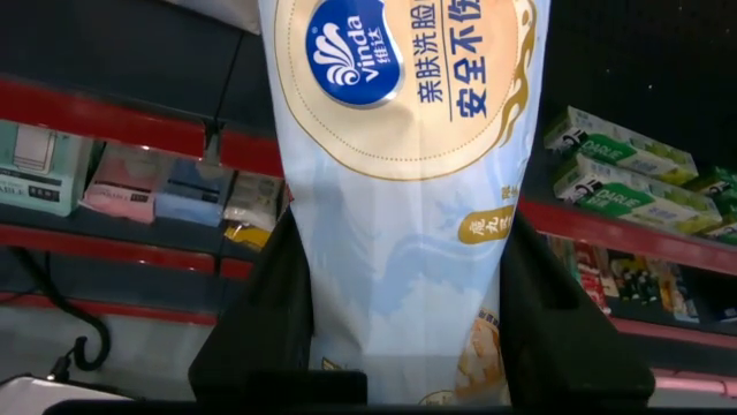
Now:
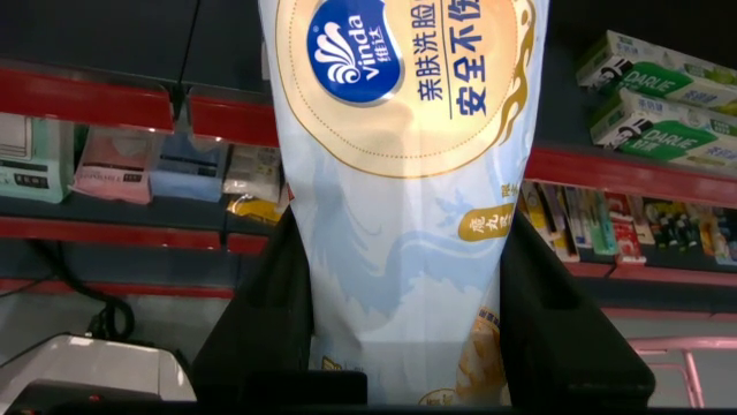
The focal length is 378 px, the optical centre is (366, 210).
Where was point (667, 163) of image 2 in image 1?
[616, 218]
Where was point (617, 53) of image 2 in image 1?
[576, 125]
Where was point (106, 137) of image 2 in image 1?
[119, 159]
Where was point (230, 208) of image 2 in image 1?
[228, 233]
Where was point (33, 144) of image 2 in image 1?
[53, 160]
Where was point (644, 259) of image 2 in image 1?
[609, 310]
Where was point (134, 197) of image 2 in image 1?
[138, 216]
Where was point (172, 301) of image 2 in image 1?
[152, 324]
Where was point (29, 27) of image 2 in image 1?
[98, 65]
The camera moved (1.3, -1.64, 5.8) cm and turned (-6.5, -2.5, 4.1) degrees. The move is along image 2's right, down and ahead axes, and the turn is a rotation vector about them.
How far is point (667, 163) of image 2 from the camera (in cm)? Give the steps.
In image 1: (616, 218)
Lens distortion: small
Corrected for the turn = (616, 218) rotated by (6.5, 2.5, -4.1) degrees = (641, 155)
Parallax in x = 641 - 667 = -26 px
Pixels from centre = 641 - 366 = 275 px
Depth = (focal length * move right - pixels from centre * move ahead) / parallax = (378 * 1.3 - 275 * 5.8) / (-26) = (491.4 - 1595) / (-26) = -1103.6 / (-26) = 42.4 cm
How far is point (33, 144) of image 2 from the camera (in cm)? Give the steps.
In image 1: (53, 160)
Lens distortion: small
Corrected for the turn = (53, 160) rotated by (6.5, 2.5, -4.1) degrees = (70, 140)
Parallax in x = 70 - 33 = 37 px
Pixels from centre = 70 - 366 = -296 px
Depth = (focal length * move right - pixels from centre * move ahead) / parallax = (378 * 1.3 - (-296) * 5.8) / 37 = (491.4 - (-1716.8)) / 37 = 2208.2 / 37 = 59.7 cm
